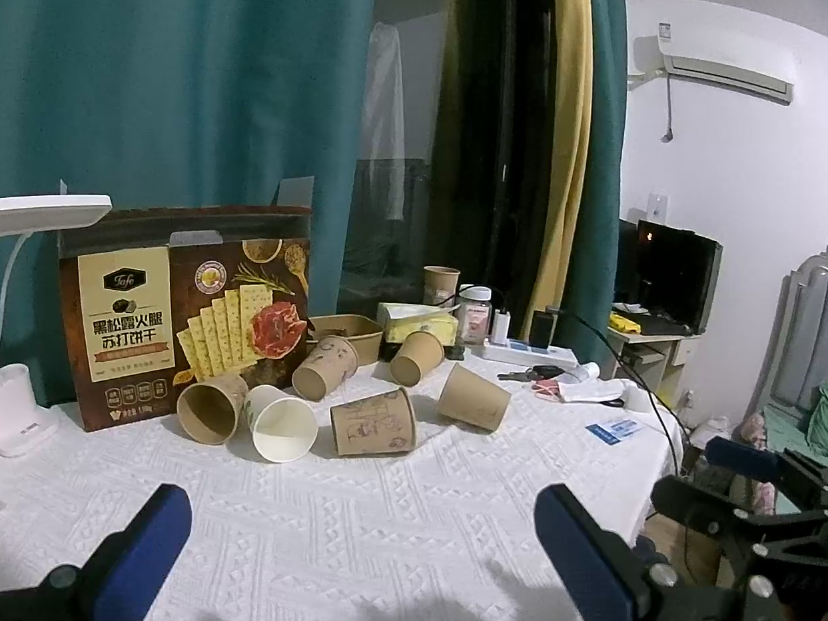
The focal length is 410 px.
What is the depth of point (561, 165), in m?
0.979
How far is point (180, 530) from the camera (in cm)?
10.2
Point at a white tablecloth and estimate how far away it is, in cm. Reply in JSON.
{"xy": [340, 554], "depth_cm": 31.5}
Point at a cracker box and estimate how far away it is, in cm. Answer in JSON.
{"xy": [186, 314], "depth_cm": 46.2}
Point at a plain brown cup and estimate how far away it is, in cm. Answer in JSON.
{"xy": [474, 398], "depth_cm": 49.4}
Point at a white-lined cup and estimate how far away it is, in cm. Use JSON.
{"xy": [281, 424], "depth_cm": 42.6}
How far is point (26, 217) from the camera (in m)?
0.238
